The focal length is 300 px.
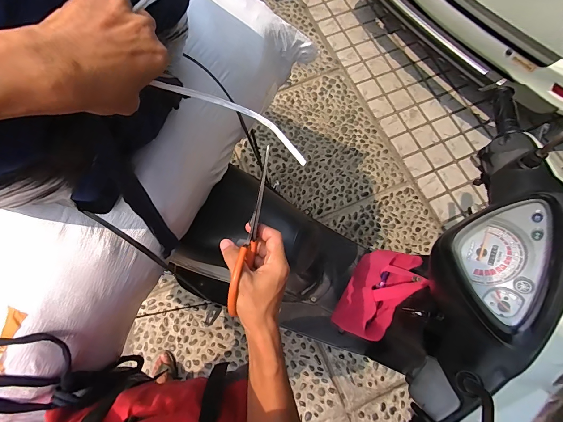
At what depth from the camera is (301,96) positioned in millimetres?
1783

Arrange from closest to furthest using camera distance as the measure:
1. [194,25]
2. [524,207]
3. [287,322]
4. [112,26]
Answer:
1. [112,26]
2. [524,207]
3. [194,25]
4. [287,322]

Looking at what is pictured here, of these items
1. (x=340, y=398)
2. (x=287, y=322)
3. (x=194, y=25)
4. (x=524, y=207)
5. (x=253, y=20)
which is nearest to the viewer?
(x=524, y=207)

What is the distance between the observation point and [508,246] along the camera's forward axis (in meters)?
0.389

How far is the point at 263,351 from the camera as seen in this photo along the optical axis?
0.338 m

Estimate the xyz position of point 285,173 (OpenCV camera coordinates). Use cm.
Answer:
(2.0, -20.1, 161.0)

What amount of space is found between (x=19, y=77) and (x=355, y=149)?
1.622 metres

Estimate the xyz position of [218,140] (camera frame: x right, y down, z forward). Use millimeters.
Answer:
(-128, -144, 612)

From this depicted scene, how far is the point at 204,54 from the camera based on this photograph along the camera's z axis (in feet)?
1.865

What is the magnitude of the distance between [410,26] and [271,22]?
1428 mm

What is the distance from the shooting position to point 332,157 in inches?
65.12

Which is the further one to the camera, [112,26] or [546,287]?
[546,287]

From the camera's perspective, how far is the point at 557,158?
5.783 ft

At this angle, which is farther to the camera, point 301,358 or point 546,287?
point 301,358

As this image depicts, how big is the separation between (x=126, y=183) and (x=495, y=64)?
1689 mm

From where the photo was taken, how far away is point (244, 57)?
62.5 centimetres

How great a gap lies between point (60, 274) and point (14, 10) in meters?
0.351

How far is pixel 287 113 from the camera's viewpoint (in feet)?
5.692

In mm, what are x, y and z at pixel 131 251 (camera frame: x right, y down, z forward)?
(-249, 68, 499)

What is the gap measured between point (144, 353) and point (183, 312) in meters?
0.234

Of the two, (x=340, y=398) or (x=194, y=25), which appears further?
(x=340, y=398)

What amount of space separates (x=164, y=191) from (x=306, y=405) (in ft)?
3.873

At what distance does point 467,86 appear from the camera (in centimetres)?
185.8
